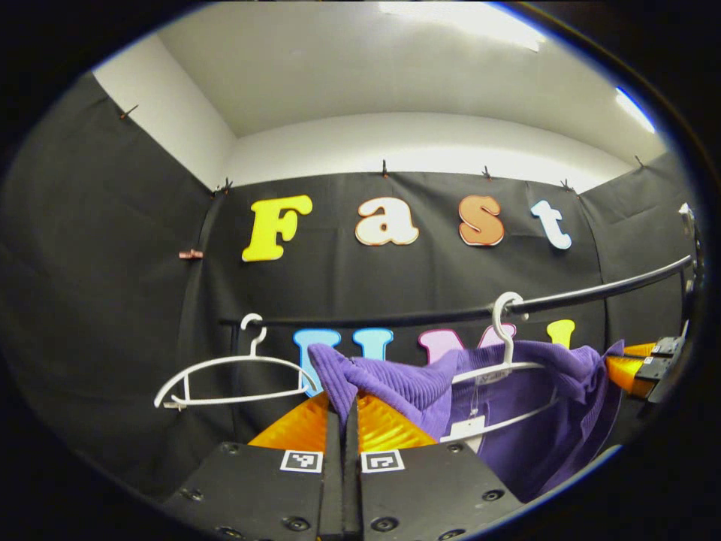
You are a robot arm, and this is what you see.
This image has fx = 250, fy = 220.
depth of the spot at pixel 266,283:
85.2 cm
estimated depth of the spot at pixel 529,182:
88.2 cm
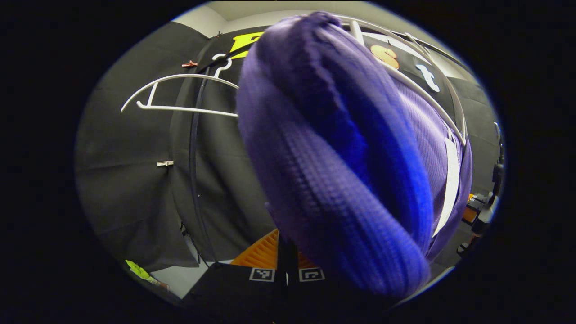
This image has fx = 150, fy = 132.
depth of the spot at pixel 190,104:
59.7 cm
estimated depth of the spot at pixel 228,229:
68.0 cm
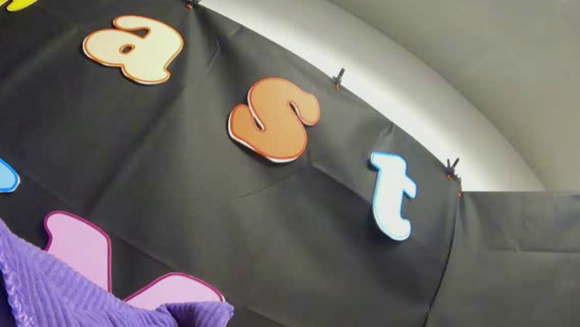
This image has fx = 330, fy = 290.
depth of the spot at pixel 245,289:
52.4 cm
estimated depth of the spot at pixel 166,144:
57.4 cm
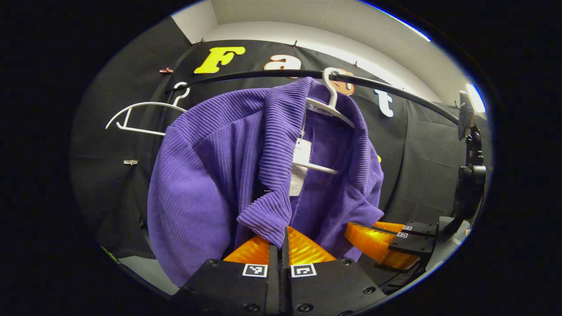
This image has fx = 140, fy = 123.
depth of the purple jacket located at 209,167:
13.6 cm
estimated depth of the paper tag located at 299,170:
18.9 cm
